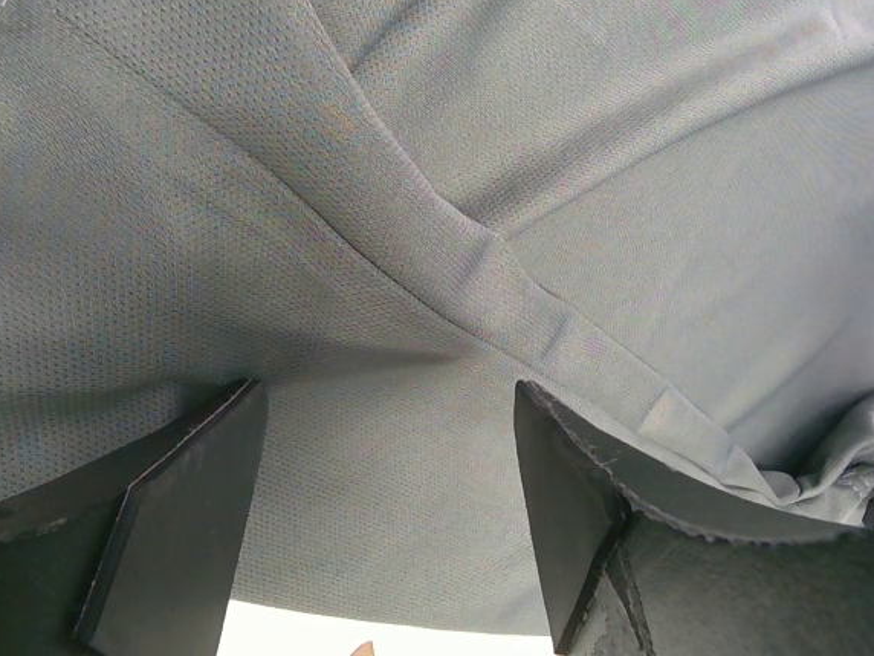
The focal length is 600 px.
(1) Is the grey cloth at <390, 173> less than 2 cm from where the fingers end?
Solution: No
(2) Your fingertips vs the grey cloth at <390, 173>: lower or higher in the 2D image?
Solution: Lower
